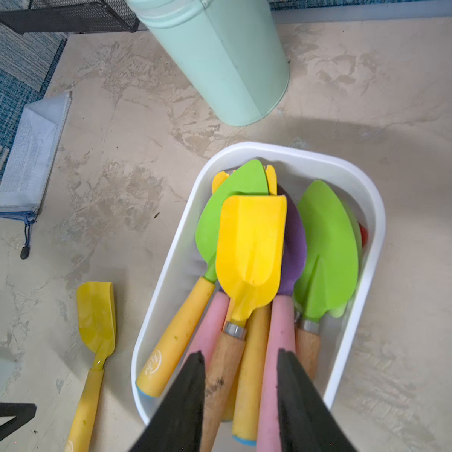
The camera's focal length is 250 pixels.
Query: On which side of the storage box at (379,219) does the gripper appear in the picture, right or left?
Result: left
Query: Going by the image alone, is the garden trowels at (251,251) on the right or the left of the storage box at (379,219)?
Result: left
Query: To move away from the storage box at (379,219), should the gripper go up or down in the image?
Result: down
